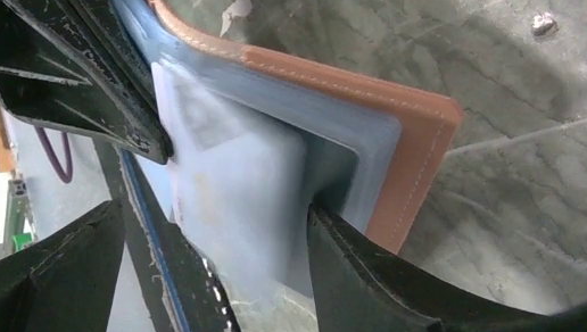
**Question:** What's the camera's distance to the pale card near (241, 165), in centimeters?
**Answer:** Maybe 14.8cm.

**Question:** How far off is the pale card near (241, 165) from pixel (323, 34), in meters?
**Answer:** I'd say 0.085m.

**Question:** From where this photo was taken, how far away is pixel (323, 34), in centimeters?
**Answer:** The camera is 20.7cm from pixel (323, 34).

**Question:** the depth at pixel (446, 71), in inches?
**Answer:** Its depth is about 6.6in.

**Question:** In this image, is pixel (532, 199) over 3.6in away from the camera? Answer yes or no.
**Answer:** Yes.

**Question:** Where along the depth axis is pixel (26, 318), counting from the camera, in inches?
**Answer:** I'd estimate 3.0in.

